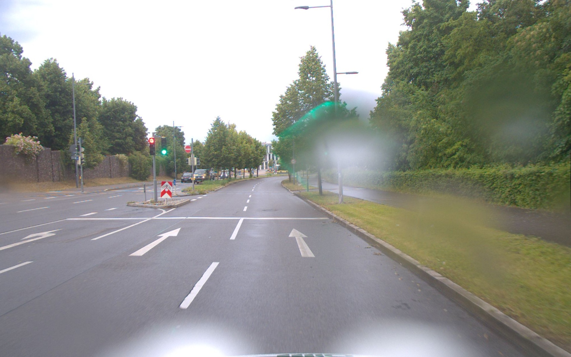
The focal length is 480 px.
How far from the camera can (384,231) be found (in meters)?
11.4

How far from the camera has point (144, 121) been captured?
78.8 meters

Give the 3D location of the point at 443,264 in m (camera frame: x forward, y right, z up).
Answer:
(7.35, 2.34, -1.29)

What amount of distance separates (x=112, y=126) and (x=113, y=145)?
3041 millimetres

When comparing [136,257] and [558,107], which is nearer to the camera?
[136,257]

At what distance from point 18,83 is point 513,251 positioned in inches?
2007

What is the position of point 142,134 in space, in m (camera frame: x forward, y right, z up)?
(77.96, -23.89, 6.37)

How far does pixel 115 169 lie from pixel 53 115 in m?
12.7

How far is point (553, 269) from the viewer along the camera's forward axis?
6198 millimetres

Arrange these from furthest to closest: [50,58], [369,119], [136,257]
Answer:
1. [50,58]
2. [369,119]
3. [136,257]

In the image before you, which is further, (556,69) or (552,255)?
(556,69)

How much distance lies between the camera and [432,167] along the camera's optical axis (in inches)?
998

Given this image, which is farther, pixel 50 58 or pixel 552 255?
pixel 50 58

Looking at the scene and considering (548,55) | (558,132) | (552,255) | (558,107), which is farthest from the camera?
(548,55)

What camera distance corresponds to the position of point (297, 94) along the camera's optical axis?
97.5 feet

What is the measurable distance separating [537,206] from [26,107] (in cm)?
4528

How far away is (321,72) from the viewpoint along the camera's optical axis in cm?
3045

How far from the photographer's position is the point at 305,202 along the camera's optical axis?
81.3ft

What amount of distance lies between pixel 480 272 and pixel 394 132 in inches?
1192

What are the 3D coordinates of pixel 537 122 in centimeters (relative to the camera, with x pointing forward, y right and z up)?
(1988, 1026, 209)

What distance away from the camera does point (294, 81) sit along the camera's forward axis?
3071cm

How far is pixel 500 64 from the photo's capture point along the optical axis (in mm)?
23140

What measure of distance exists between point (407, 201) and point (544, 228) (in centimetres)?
1062
